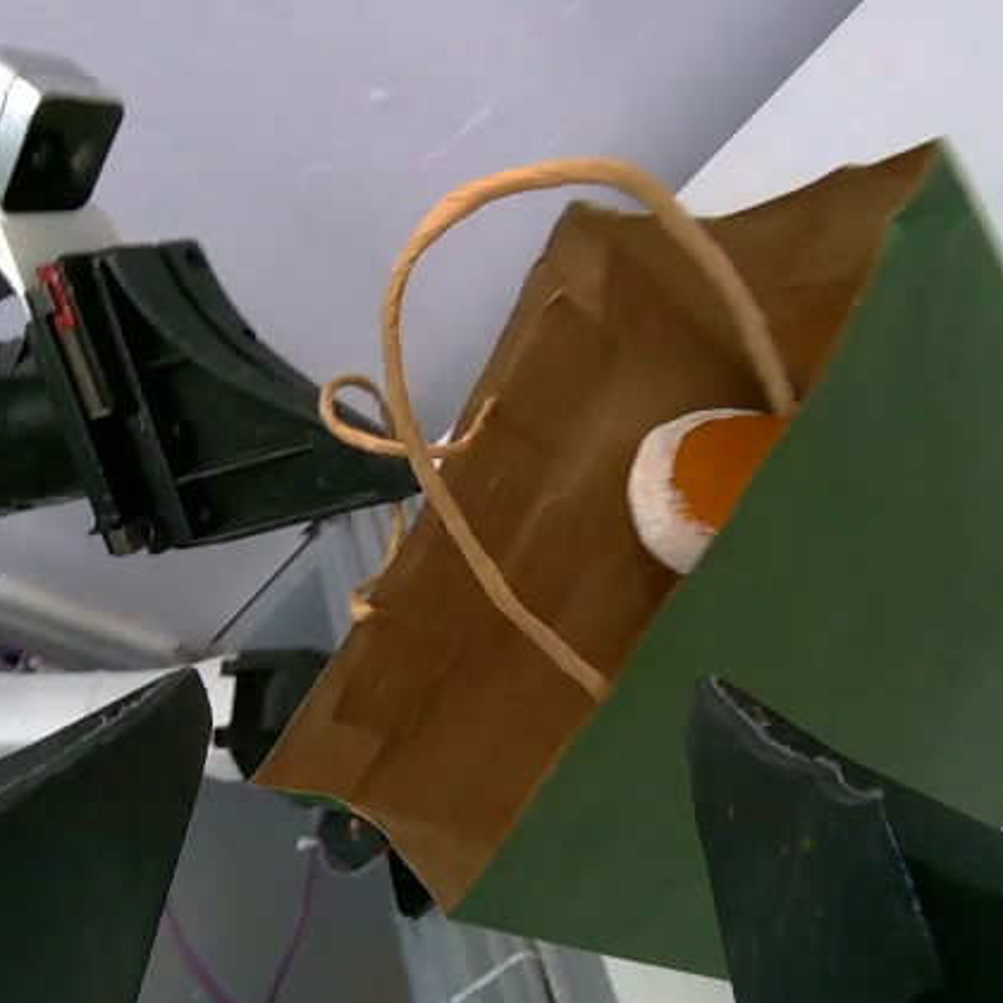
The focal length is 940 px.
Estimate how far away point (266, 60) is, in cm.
59.7
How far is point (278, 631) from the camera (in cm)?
87.8
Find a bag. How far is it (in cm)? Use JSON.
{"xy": [918, 562], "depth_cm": 25.9}
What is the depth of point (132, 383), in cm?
30.3
